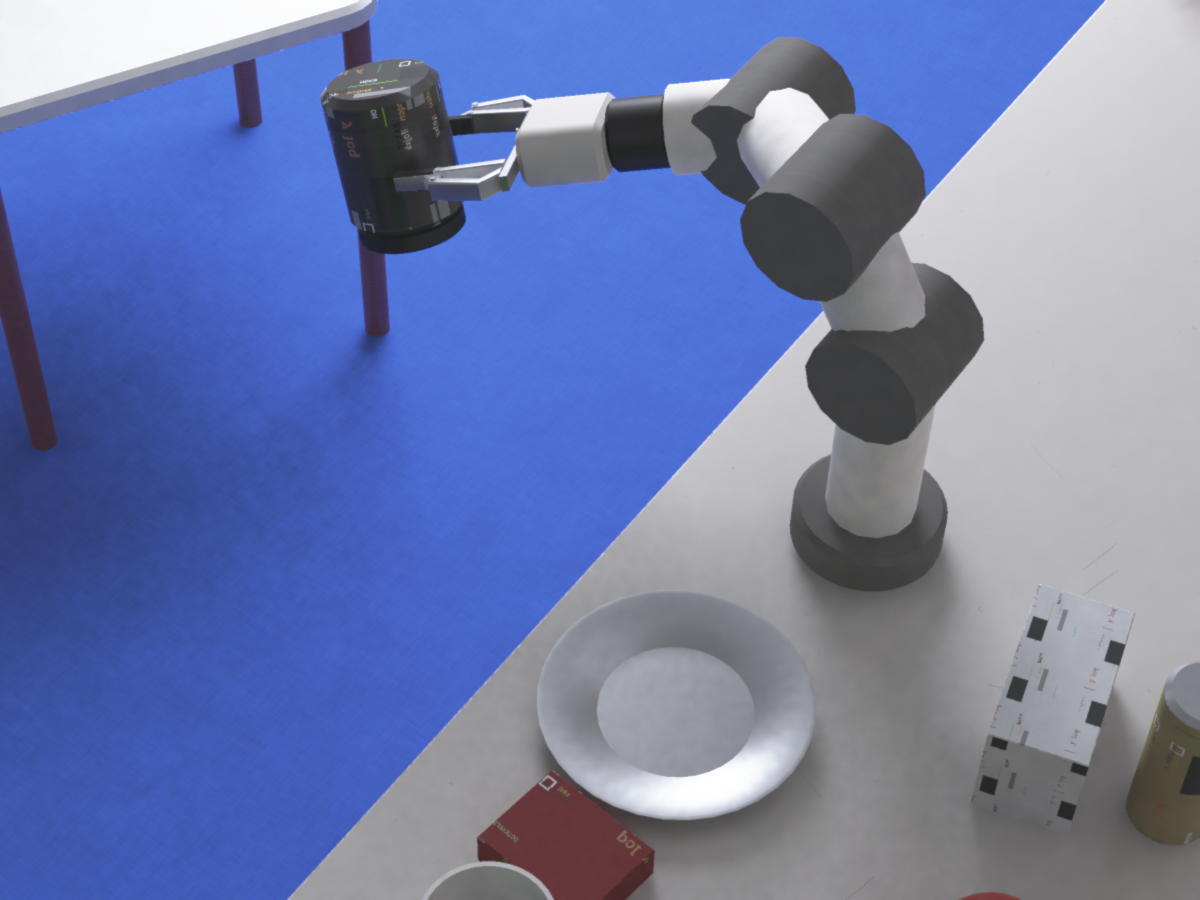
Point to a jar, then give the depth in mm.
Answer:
(389,140), 1680 mm

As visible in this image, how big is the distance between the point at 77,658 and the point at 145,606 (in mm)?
87

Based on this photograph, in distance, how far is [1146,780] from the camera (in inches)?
59.18

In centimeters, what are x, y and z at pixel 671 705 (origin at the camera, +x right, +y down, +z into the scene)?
(4.7, 16.9, 159.4)

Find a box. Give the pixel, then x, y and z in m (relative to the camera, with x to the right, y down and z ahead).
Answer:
(568,844), at (-0.019, 0.244, 1.494)

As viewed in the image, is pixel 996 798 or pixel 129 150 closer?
pixel 996 798

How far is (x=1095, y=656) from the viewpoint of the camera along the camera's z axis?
60.34 inches

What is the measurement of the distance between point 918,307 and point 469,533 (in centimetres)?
101.7

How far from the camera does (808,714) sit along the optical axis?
1.577 m

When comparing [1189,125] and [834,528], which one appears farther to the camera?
[1189,125]

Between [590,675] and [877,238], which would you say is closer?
[877,238]

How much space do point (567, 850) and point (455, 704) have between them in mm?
843

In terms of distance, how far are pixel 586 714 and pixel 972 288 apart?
50.3cm

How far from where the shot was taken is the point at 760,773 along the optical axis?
1.550 meters

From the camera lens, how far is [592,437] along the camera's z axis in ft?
8.380

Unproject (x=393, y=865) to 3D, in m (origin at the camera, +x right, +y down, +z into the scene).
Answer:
(-0.130, 0.261, 1.514)

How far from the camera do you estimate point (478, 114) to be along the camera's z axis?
1.754 m

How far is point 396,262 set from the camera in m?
2.721

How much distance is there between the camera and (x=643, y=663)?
1.615 m
